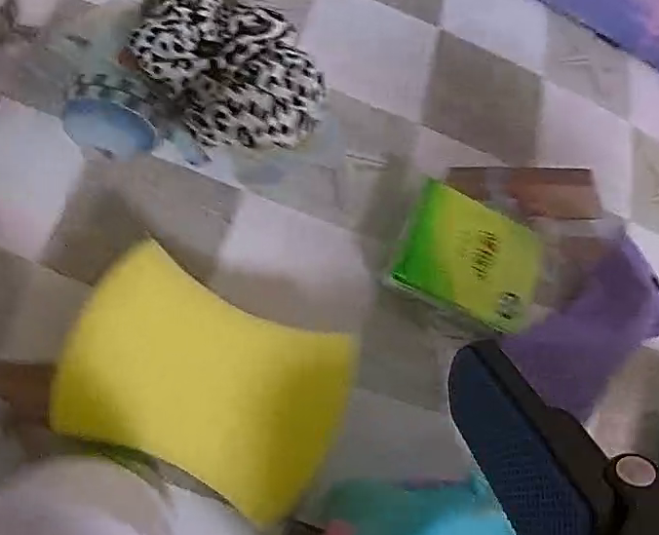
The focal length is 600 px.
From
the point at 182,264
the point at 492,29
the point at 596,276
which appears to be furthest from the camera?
the point at 492,29

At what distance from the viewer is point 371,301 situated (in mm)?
255

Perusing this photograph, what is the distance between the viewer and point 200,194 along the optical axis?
24.4 cm

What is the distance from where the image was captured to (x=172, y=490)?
0.712 feet

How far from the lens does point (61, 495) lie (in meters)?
0.12

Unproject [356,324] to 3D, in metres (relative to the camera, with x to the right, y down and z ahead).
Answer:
(0.012, 0.024, 0.251)

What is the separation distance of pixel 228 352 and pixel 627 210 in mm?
234

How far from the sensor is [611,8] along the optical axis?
0.31 meters

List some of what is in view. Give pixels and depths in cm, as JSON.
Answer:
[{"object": "checked tablecloth", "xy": [382, 15], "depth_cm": 28.9}]

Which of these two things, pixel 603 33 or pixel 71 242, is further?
pixel 603 33

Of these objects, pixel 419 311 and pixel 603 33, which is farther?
pixel 603 33

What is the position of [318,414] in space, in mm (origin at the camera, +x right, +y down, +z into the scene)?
(-3, 53, 211)

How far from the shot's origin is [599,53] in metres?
0.33

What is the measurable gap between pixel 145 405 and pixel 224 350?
3.3 centimetres

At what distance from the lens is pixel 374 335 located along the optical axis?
252 mm

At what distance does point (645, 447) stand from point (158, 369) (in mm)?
253

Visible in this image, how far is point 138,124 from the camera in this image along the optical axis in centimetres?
24.2

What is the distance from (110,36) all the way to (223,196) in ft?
0.31
